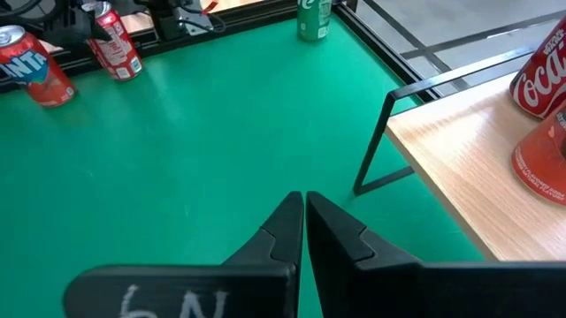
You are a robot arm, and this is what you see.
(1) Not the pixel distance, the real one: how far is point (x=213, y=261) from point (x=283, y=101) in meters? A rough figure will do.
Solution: 0.28
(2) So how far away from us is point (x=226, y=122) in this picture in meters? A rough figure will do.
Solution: 0.47
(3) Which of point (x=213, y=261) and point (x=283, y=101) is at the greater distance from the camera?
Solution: point (x=283, y=101)
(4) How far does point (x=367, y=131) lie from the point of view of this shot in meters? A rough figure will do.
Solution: 0.46
